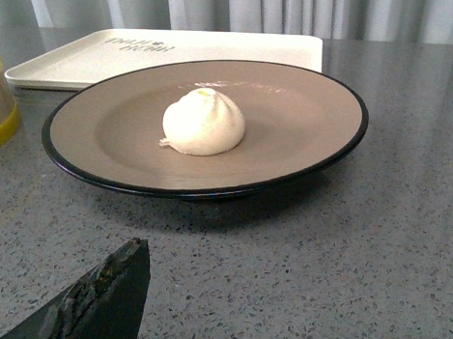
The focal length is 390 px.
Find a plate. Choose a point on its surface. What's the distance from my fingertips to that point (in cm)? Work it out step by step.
Where the fingertips would meet: at (296, 250), depth ~ 10.0 cm
Plate: at (314, 117), depth ~ 30.0 cm
Ahead = object depth - fingertip depth = 30.0 - 10.0 = 20.0 cm
Right of the fingertips ~ 3.0 cm
Down from the fingertips ~ -5.9 cm
Total distance = sqrt(ahead**2 + right**2 + down**2) = sqrt(20.0**2 + 3.0**2 + (-5.9)**2) = 21.1 cm
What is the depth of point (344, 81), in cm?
48.8
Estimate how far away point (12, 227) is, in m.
0.235
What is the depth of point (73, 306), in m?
0.071
